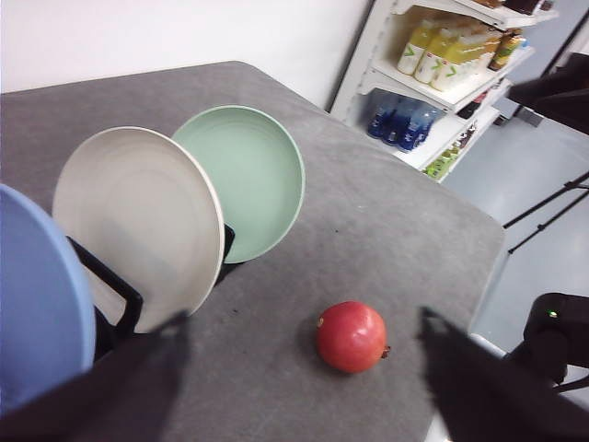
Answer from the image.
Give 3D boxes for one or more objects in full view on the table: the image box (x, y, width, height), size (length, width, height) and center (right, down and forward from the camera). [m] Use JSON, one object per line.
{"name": "red pomegranate", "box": [317, 301, 73, 72], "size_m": [0.071, 0.065, 0.069], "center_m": [0.062, 0.141, 0.485]}

